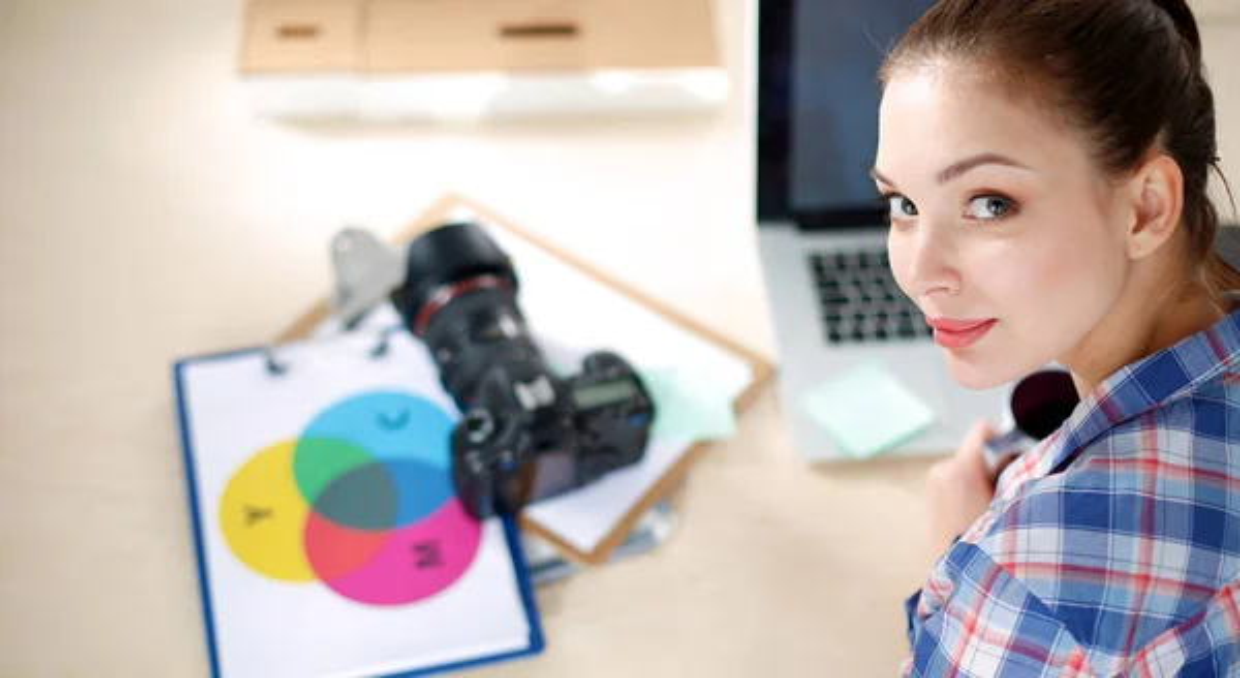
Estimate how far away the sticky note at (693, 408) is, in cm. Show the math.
Edge pixels: (652, 427), (736, 427)
Real size: about 6.1 cm
Apparent size = 736 - 652 = 84 px
Focal length: about 1370 px
Distance from the camera = focal length * real size / apparent size = 1370 * 6.1 / 84 = 99.5 cm
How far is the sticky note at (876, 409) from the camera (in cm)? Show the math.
Edge pixels: (800, 400), (935, 421)
Real size: about 9.8 cm
Apparent size = sqrt((935 - 800)^2 + (421 - 400)^2) = 137 px
Distance from the camera = focal length * real size / apparent size = 1370 * 9.8 / 137 = 98.0 cm
